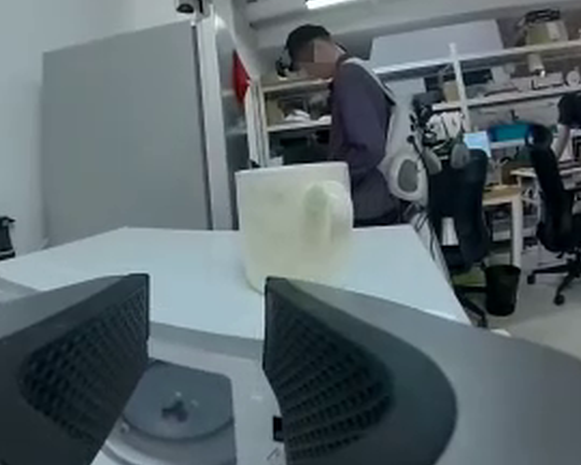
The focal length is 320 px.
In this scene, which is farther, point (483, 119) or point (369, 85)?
point (483, 119)

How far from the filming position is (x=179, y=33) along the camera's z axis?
0.642 m

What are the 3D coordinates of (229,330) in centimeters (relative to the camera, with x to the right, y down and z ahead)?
(-3.4, 5.9, 19.6)

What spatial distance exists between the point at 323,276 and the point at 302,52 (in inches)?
48.36

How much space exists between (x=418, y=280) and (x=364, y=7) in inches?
147.32

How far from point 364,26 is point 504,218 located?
231.0cm

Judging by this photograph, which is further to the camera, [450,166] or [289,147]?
[289,147]

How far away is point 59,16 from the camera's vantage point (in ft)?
2.486

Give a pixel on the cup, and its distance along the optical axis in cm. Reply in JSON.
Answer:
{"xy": [293, 220], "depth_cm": 21.0}

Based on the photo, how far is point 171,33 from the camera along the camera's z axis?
64.1 centimetres

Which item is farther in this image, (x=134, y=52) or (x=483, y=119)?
(x=483, y=119)

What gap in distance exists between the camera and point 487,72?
2.926m

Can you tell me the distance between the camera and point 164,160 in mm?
713

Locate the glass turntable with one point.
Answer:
[168,414]

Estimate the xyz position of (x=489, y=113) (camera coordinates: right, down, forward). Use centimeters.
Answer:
(205.1, -105.0, 302.5)

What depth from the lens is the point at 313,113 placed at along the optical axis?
3.325 m

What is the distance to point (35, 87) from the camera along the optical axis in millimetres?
725

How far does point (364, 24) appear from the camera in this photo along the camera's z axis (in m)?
3.069

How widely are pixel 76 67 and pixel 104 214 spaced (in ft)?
1.346
